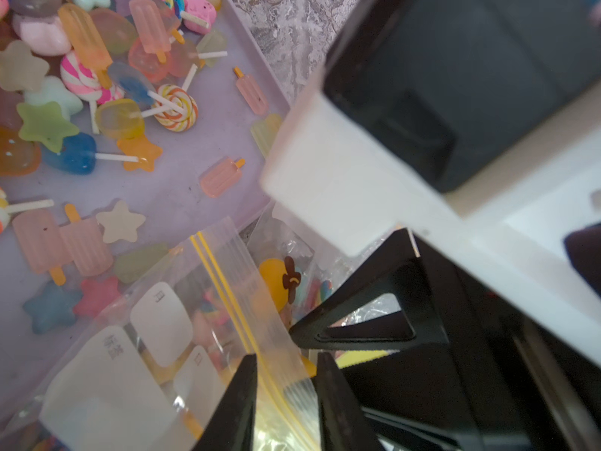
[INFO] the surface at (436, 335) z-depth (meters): 0.129
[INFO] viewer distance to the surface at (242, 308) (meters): 0.113
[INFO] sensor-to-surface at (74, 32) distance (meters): 0.116
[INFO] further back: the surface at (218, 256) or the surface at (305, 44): surface at (305, 44)
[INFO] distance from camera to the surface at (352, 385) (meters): 0.090
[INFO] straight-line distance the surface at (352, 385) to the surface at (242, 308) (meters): 0.053
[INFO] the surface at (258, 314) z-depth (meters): 0.117
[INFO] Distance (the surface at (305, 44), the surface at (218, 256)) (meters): 0.209
